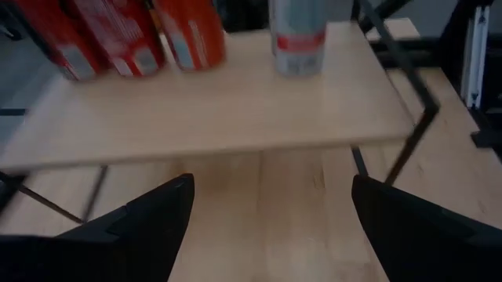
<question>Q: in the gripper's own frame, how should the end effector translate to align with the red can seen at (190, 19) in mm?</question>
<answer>left by 72; up by 85</answer>
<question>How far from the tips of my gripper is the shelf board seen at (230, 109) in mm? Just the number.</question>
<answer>164</answer>
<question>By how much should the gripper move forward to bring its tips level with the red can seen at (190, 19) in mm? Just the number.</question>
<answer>182</answer>
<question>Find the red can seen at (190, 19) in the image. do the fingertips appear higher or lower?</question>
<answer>lower</answer>
